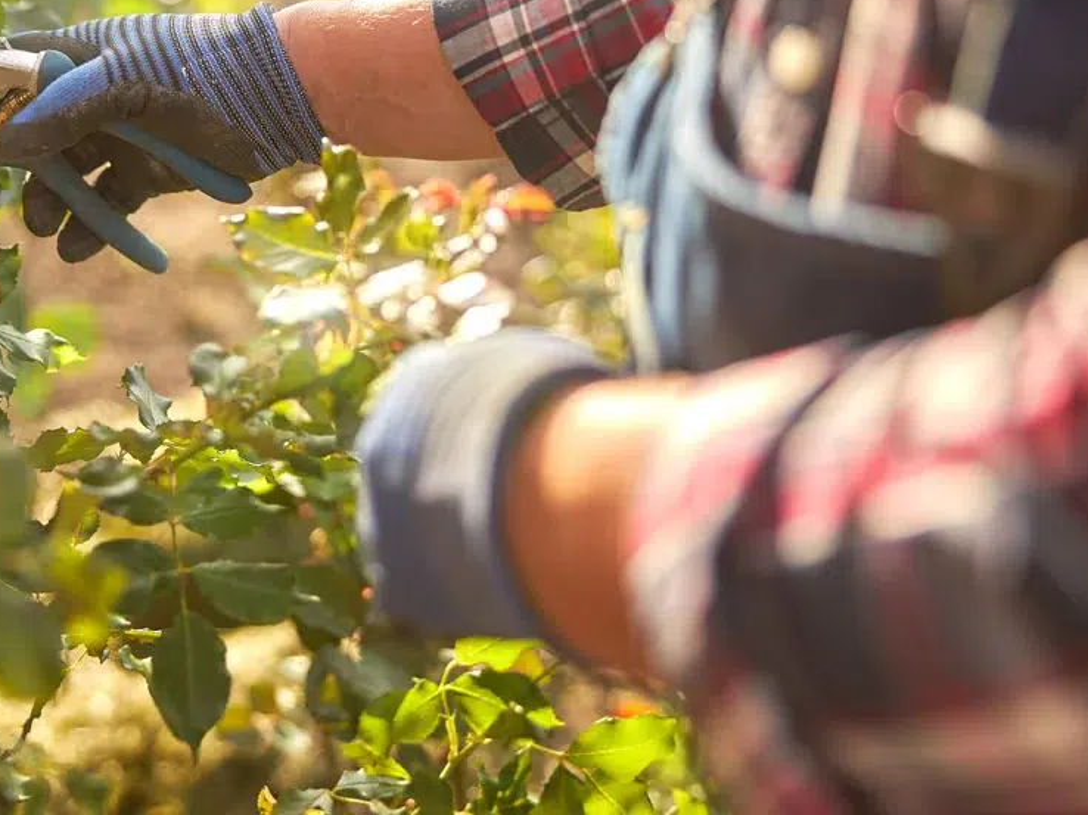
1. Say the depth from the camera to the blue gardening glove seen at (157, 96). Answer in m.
1.112 m
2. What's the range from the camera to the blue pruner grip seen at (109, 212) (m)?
1.131 m
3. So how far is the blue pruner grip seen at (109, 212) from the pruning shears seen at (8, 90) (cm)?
8.3 cm
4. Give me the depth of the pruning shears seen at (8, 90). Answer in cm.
108.6 cm
